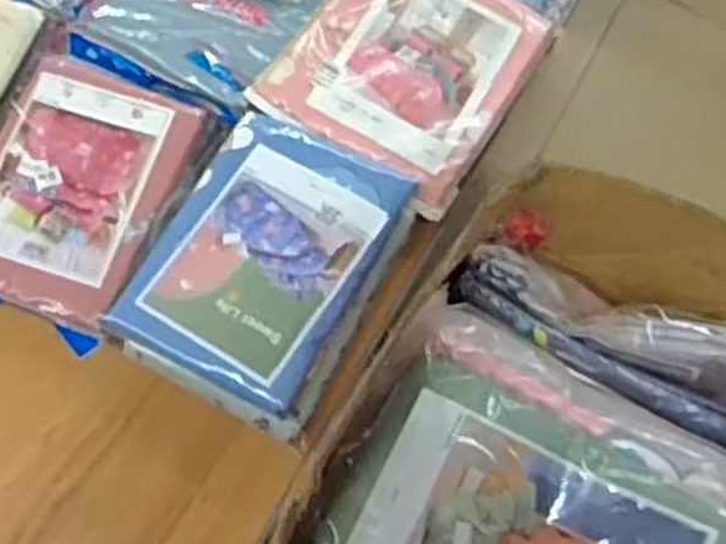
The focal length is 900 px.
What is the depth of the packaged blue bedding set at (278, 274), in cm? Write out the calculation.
Opposite edges: (329, 143), (196, 392)
Actual size ≈ 35.9 cm
Size in the image = √((329 - 196)² + (392 - 143)²) = 282 px
Distance from the camera = focal length × actual size / size in the image = 900 × 35.9 / 282 = 114.6 cm
